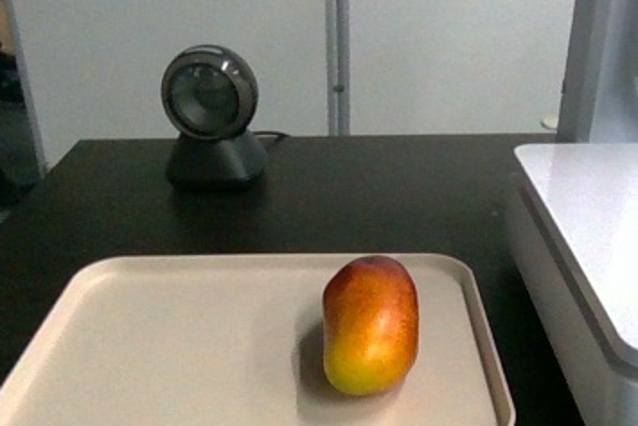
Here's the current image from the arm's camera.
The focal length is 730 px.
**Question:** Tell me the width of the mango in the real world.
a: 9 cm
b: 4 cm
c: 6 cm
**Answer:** c: 6 cm

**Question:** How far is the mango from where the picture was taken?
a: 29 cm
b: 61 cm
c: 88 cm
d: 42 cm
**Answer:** d: 42 cm

